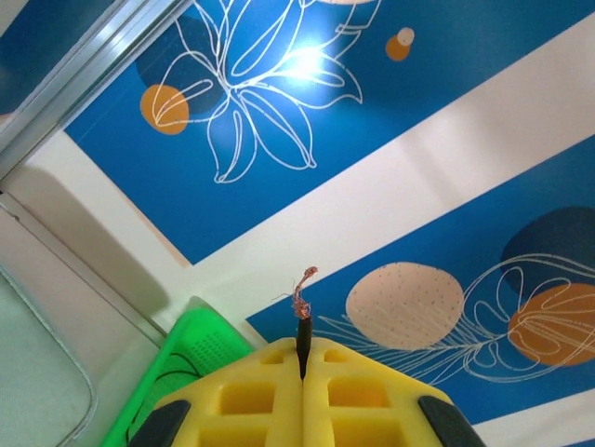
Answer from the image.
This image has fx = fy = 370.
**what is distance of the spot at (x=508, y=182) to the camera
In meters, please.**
0.449 meters.

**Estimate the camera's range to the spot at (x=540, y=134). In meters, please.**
Its depth is about 0.419 meters.

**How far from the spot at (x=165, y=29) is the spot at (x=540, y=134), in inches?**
I get 17.5 inches.

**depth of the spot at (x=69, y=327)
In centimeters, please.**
About 48.7 centimeters from the camera.

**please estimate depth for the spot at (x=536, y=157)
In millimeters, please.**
I'd say 431 millimeters.

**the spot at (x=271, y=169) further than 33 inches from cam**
no

